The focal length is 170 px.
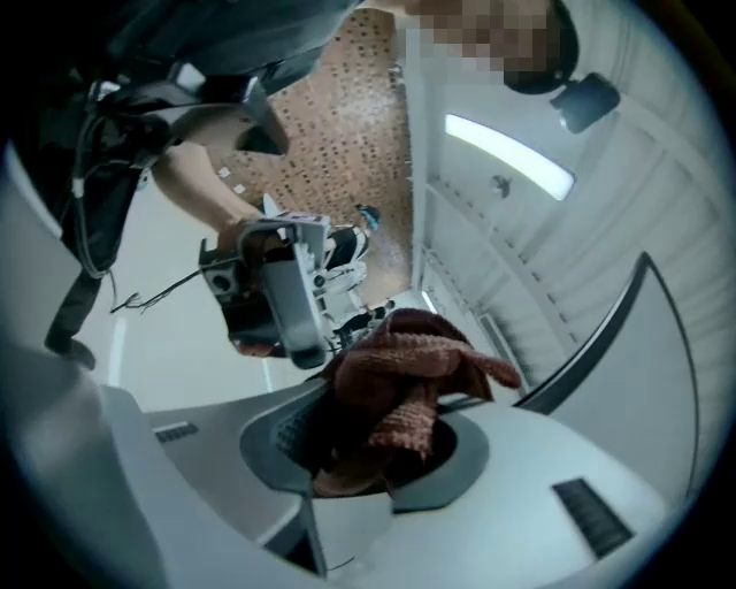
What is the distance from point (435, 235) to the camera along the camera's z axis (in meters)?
3.055

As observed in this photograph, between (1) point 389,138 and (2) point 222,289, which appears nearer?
(2) point 222,289

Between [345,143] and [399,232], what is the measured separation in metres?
1.729

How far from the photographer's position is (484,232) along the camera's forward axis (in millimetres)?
1652

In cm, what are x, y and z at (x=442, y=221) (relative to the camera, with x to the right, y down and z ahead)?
(128.9, -116.3, 262.6)

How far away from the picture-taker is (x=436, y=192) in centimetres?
208.7

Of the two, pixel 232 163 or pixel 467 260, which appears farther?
pixel 467 260

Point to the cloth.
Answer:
(401,384)

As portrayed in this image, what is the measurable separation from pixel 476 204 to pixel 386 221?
130.8cm

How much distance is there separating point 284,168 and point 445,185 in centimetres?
205.7

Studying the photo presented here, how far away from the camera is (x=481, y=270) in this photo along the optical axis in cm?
220.9

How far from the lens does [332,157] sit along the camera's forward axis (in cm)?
156.0

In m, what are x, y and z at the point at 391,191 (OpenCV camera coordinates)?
(0.372, -1.361, 2.161)

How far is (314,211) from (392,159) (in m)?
1.149

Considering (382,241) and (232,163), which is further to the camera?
(382,241)

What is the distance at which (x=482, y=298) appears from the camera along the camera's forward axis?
7.948ft

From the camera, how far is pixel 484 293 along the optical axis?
2.326 meters

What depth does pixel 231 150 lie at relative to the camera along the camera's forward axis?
3.661ft
